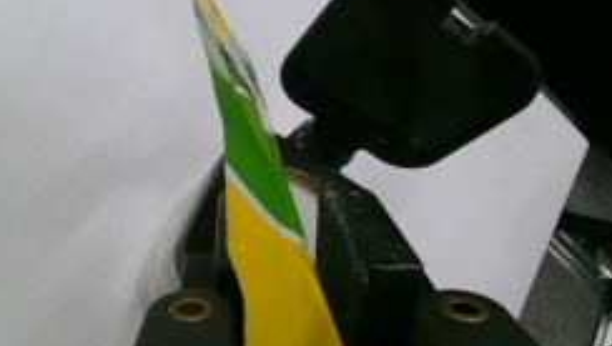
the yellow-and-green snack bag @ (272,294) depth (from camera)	3 inches
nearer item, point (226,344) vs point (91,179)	Point (226,344)
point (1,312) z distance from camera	9 inches
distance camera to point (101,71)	11 inches
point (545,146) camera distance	17 inches
